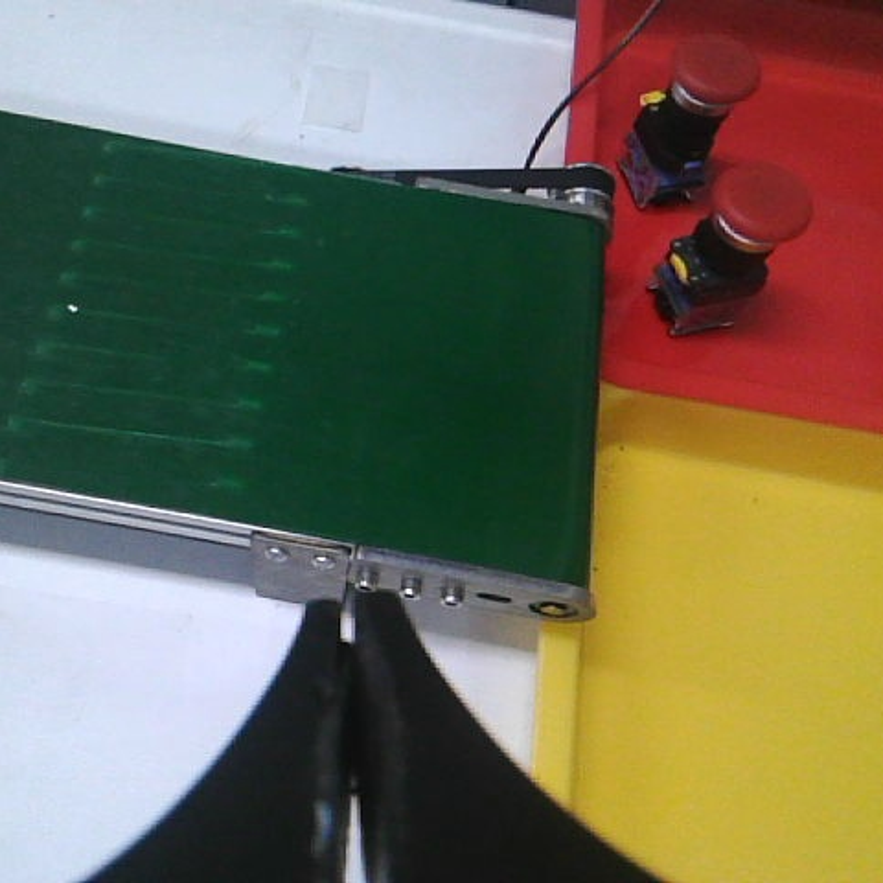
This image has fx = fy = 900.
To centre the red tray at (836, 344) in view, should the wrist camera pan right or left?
right

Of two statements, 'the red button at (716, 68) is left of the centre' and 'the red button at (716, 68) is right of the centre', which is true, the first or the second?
the second

